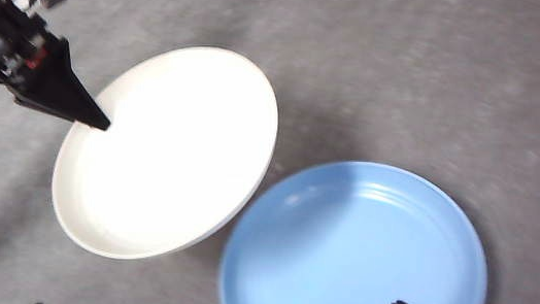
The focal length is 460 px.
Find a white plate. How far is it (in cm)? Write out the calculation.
Pixel: (149, 186)
Endpoints: (79, 243), (256, 65)
Span in the image = √((256 − 79)² + (243 − 65)²) = 251 px
Physical span ≈ 19.3 cm
Depth = focal length × physical span / span in the image = 460 × 19.3 / 251 = 35.4 cm
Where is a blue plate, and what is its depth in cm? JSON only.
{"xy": [346, 238], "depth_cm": 39.5}
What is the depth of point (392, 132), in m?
0.440
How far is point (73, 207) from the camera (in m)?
0.386
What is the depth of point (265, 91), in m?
0.348
